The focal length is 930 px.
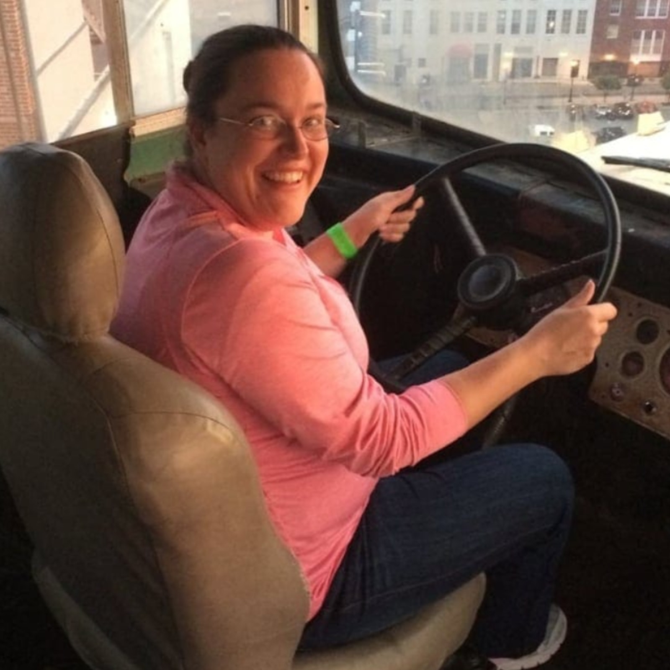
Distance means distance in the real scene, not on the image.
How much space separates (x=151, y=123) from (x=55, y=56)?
30 cm

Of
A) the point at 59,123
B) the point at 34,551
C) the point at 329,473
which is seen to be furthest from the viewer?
the point at 59,123

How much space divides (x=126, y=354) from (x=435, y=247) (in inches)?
47.9

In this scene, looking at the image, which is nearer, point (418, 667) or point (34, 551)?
point (418, 667)

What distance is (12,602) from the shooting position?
2066 mm

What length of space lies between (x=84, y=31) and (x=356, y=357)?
123 centimetres

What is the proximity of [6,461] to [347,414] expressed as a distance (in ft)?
1.74

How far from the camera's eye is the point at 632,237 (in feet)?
5.86

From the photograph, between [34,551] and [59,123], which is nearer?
[34,551]

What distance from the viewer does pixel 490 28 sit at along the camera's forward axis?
227cm

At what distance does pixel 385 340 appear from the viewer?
231 cm

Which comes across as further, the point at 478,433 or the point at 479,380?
the point at 478,433

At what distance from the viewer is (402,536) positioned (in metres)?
1.36

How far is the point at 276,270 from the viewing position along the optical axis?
113cm

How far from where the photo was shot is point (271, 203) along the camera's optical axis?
126cm

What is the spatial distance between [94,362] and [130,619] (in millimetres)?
387

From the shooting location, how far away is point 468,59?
2367 millimetres

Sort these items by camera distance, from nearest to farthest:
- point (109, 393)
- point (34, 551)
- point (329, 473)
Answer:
point (109, 393)
point (329, 473)
point (34, 551)

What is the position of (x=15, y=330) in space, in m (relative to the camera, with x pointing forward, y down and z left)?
(1.14, -0.01, 0.39)

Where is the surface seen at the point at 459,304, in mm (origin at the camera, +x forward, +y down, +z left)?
(1657, -55, -222)

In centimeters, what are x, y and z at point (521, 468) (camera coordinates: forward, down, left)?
(145, 21, -29)

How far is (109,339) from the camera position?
1.08 metres

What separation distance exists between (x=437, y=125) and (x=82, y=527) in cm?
162
